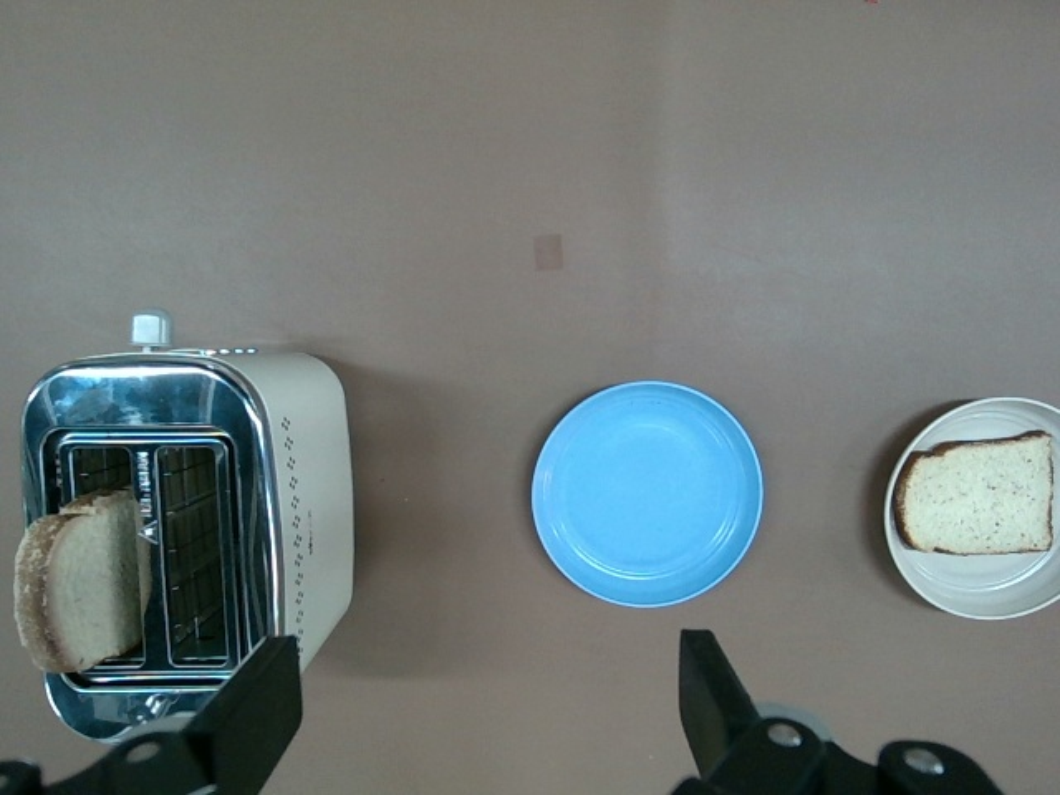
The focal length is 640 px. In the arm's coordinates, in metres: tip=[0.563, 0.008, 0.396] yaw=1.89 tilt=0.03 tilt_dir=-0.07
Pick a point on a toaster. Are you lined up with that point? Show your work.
Toaster: pixel (298, 479)
Where the gripper would land: (529, 424)
Offset right in the image ≈ -0.151 m
Offset up in the image ≈ -0.015 m
Image right, in the arm's axes = (cos(yaw), sin(yaw)) = (cos(1.89), sin(1.89)) = (-0.314, 0.949)
Image up, in the arm's axes = (-sin(yaw), cos(yaw)) = (-0.949, -0.314)
Move = offset right × image right + offset up × image up = -0.151 × (-0.314, 0.949) + (-0.015) × (-0.949, -0.314) = (0.062, -0.139) m
New position = tip + move = (0.563, 0.008) + (0.062, -0.139) = (0.625, -0.131) m
Length of the move = √(0.062² + (-0.139)²) = 0.152 m
Lined up (within 0.02 m)? 0.152 ≥ 0.02, so no
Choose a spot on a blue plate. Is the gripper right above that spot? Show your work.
Blue plate: pixel (646, 492)
Where the gripper would land: (529, 424)
Offset right in the image ≈ 0.102 m
Offset up in the image ≈ -0.061 m
Image right, in the arm's axes = (cos(yaw), sin(yaw)) = (cos(1.89), sin(1.89)) = (-0.314, 0.949)
Image up, in the arm's axes = (-sin(yaw), cos(yaw)) = (-0.949, -0.314)
Move = offset right × image right + offset up × image up = 0.102 × (-0.314, 0.949) + (-0.061) × (-0.949, -0.314) = (0.026, 0.116) m
New position = tip + move = (0.563, 0.008) + (0.026, 0.116) = (0.589, 0.124) m
Length of the move = √(0.026² + 0.116²) = 0.119 m
Lined up (within 0.02 m)? 0.119 ≥ 0.02, so no
